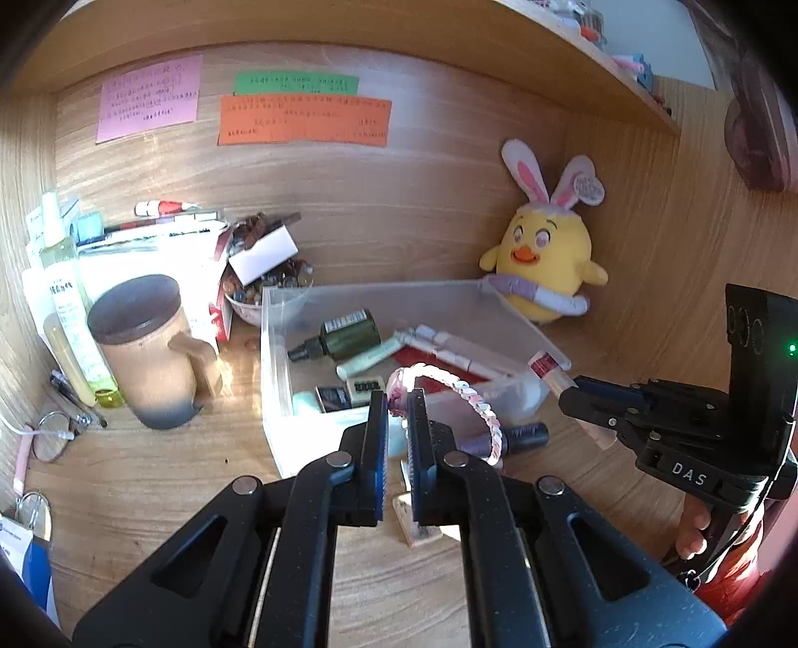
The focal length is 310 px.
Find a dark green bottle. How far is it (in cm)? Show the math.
Pixel: (344, 336)
Edges: (288, 357), (376, 325)
Size in pixels = sqrt((376 - 288)**2 + (357 - 325)**2) = 94 px
Real size ~ 9.5 cm
Distance from the camera = focal length * real size / size in pixels = 310 * 9.5 / 94 = 31.3 cm
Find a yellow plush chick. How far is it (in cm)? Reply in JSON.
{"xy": [541, 261], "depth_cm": 37.7}
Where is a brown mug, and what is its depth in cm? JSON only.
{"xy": [167, 374], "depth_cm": 18.2}
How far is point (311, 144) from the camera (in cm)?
31.2
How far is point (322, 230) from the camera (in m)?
0.38
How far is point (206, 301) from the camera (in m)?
0.26
